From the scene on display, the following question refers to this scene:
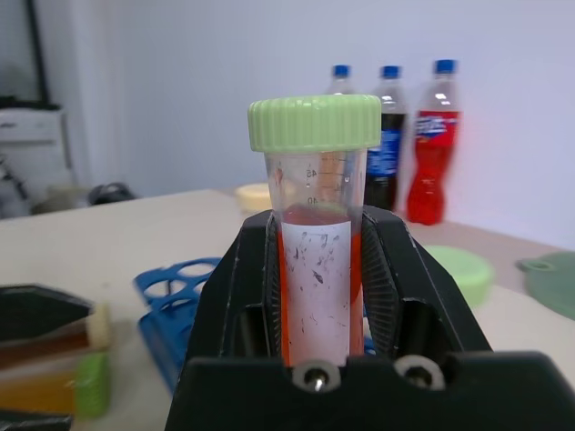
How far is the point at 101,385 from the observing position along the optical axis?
0.21m

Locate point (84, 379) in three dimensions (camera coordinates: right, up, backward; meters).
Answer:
(-0.116, -0.094, -0.201)

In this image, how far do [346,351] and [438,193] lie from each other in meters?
0.53

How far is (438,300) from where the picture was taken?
0.214 ft

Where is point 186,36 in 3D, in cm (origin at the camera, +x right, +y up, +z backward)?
(-26.8, 47.6, -94.6)

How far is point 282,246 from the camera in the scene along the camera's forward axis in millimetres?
92

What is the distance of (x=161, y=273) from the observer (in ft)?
0.92

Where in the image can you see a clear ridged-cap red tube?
(316, 234)

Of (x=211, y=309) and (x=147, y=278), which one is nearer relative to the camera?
(x=211, y=309)

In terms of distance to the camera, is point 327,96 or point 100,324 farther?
point 100,324

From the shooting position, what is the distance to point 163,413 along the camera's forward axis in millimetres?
211

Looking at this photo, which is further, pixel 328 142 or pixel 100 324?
pixel 100 324

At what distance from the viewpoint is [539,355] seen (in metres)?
0.06

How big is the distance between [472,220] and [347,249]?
21.89 inches

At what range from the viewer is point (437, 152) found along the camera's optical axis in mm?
548

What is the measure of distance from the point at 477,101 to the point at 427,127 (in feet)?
0.25

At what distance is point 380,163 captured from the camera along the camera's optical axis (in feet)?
1.99
